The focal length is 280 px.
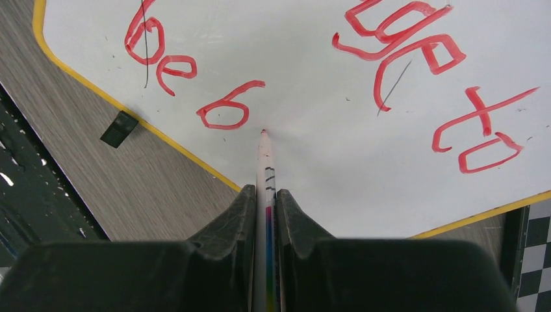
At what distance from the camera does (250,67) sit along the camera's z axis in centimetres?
16.0

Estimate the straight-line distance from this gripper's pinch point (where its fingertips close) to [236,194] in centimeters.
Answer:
12.5

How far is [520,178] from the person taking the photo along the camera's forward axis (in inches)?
6.47

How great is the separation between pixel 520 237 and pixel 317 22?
0.383 meters

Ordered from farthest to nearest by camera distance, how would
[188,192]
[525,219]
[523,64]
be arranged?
[525,219] > [188,192] > [523,64]

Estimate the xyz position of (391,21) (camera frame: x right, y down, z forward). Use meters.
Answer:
(0.055, -0.064, 0.129)

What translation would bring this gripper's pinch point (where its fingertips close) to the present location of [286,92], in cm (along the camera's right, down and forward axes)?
(1.1, -5.8, 1.7)

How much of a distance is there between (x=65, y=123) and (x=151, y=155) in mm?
70

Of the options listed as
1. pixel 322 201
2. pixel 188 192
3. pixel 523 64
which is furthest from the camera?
pixel 188 192

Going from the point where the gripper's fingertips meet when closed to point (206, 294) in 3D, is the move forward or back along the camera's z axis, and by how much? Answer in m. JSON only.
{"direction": "back", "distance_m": 0.099}

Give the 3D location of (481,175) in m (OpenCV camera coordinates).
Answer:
(0.129, 0.009, 0.170)

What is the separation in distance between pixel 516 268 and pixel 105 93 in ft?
1.588

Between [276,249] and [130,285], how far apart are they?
83 millimetres

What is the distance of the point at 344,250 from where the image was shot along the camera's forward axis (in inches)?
1.32

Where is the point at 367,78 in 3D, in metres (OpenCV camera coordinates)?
(0.051, -0.043, 0.150)

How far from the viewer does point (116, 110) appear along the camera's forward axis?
233mm

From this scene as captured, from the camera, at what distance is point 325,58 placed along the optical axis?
14.8 centimetres

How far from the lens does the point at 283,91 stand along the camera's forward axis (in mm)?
167

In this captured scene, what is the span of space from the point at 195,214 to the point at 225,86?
0.457 feet

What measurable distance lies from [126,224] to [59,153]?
8.0 centimetres

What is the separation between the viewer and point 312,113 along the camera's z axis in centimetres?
17.1

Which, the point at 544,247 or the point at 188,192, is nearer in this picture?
the point at 188,192

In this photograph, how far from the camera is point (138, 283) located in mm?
31

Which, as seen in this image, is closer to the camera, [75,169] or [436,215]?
[436,215]

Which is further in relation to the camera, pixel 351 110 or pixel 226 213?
pixel 351 110

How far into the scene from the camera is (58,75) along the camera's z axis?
0.218 metres

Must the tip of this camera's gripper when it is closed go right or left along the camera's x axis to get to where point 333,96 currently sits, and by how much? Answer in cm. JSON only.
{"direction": "right", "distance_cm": 3.8}
